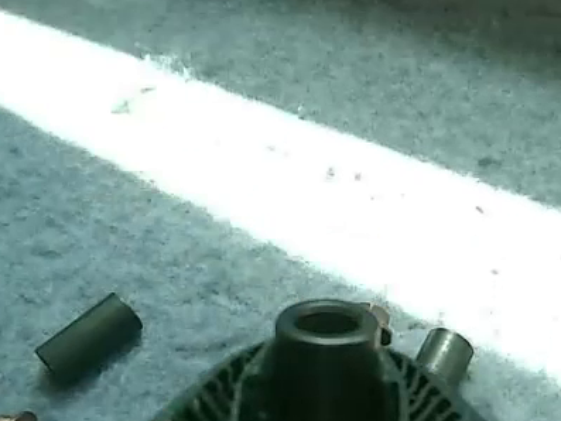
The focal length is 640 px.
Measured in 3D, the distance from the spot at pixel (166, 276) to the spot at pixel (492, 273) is 13.6 cm.
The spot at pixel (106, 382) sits 24.1 cm from the camera.
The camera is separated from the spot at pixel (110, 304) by 24.7 cm.
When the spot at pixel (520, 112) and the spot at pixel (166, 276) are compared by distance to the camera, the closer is the spot at pixel (166, 276).
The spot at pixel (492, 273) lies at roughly 25.5 cm from the camera.
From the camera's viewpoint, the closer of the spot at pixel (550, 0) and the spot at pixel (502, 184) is the spot at pixel (502, 184).
